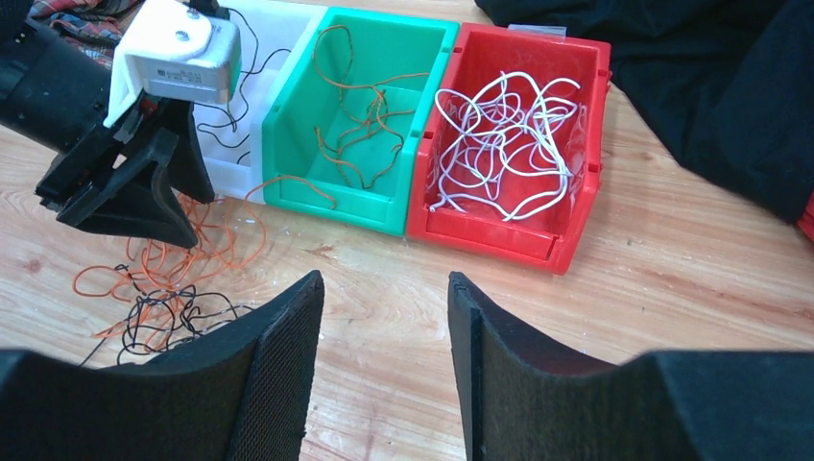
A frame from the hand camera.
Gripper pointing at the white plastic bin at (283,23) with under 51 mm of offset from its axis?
no
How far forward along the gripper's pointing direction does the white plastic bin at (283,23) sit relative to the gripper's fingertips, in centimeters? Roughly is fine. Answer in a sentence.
Ignoring sideways offset, the white plastic bin at (283,23) is ahead of the fingertips along the gripper's axis by 31 cm.
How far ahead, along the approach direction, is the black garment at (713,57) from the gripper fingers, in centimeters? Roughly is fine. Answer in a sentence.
In the pointing direction, the distance still to close between the jaws and the black garment at (713,57) is 29 cm.
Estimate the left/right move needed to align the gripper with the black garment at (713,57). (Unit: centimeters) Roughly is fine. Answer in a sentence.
The lateral shift required before the jaws line up with the black garment at (713,57) is 29 cm to the right.
